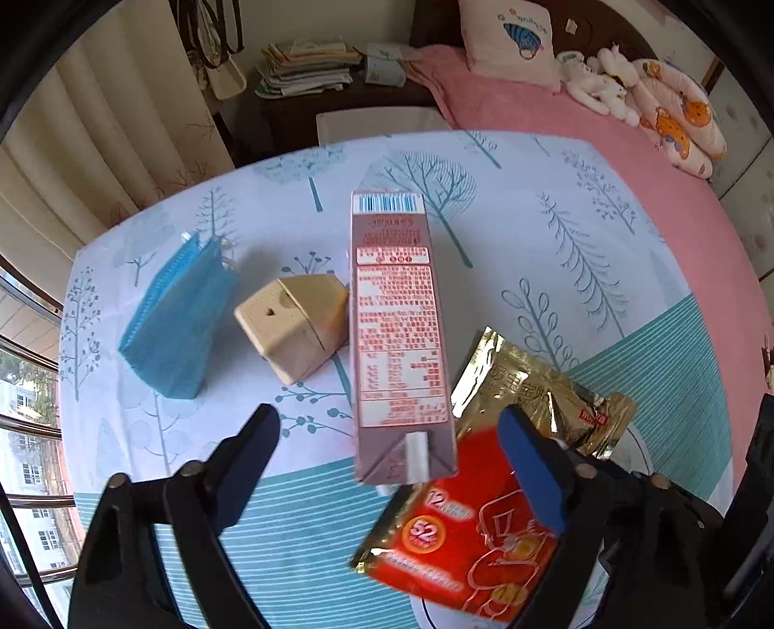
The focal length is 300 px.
Pushing the blue face mask from its left side in the image, would it travel toward the edge or the middle of the photo?
the middle
Which thirds line could the blue face mask reach without crossing the centre of the frame: left or right?
left
